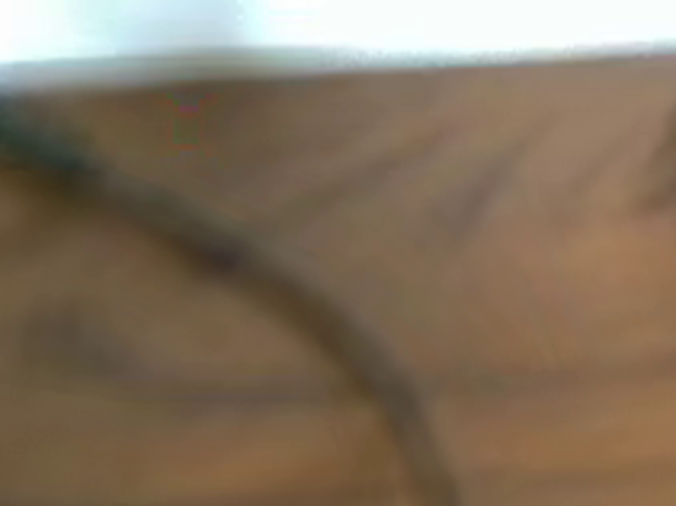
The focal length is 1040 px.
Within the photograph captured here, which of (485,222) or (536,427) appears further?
(485,222)

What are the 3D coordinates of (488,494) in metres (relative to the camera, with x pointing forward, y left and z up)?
(0.253, -0.037, -0.060)

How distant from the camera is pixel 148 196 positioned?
25.8 centimetres

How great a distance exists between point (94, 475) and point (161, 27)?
0.112 meters

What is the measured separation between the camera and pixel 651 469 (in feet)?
0.892

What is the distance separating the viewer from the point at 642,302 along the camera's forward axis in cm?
29.5

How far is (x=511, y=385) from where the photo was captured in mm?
269

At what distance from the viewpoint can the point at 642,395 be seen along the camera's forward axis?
0.281 meters

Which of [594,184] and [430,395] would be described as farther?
[594,184]

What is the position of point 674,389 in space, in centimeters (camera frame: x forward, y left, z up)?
(28.5, -9.2, -3.8)

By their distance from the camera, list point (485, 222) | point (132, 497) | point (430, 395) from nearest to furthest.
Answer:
point (132, 497) → point (430, 395) → point (485, 222)

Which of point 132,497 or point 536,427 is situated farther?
point 536,427

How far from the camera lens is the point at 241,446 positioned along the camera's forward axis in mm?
238

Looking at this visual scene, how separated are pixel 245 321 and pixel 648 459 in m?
0.113

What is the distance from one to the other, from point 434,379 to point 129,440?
0.258 feet

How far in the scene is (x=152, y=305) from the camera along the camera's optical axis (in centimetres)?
24.6

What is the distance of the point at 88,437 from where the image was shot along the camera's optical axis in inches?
8.93

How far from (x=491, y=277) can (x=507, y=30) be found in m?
0.076

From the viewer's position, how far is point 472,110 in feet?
1.001

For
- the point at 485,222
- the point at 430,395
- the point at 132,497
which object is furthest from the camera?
the point at 485,222

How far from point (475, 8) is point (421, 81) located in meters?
0.025

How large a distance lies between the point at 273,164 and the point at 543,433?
9.8 centimetres

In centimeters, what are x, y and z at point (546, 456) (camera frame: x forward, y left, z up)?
(26.3, -5.3, -5.2)
